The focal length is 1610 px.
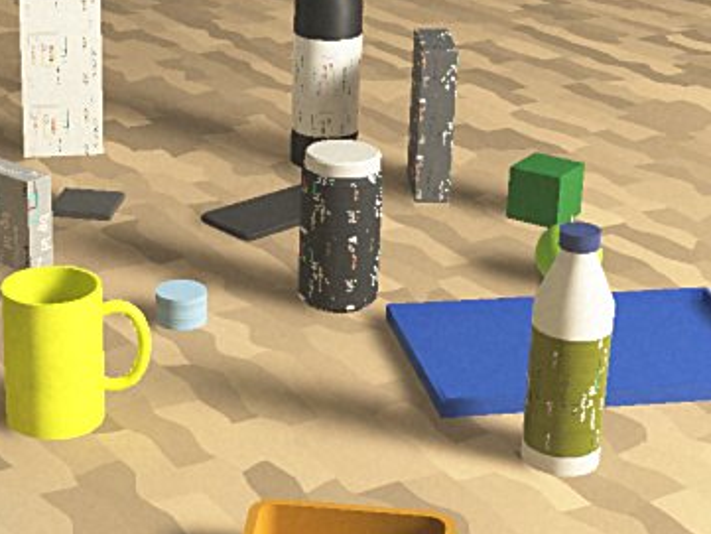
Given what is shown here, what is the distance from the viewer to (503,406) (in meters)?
1.289

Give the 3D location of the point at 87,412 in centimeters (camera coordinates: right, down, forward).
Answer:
(-20.4, 11.1, 122.9)

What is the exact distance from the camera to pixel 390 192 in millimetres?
1747

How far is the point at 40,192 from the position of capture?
1.486m

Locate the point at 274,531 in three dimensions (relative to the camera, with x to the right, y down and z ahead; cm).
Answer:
(-5.4, 17.7, 109.4)

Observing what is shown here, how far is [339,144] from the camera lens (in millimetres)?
1441

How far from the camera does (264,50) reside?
88.87 inches

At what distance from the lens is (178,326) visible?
1.405 metres

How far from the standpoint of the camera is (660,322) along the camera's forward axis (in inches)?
57.39

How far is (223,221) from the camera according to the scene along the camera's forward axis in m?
1.626
